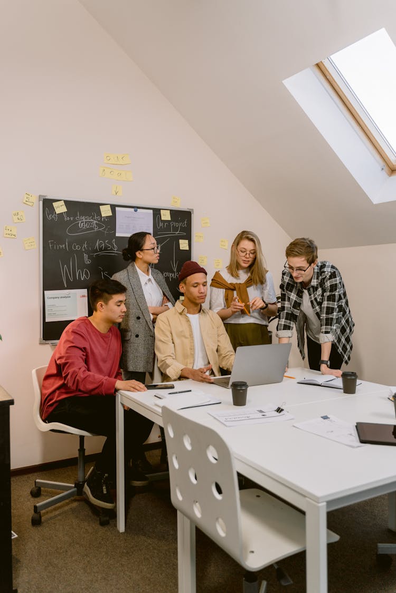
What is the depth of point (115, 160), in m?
3.33
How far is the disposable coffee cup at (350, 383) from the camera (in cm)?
213.7
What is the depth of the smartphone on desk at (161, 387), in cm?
228.5
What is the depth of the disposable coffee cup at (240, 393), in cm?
192.0
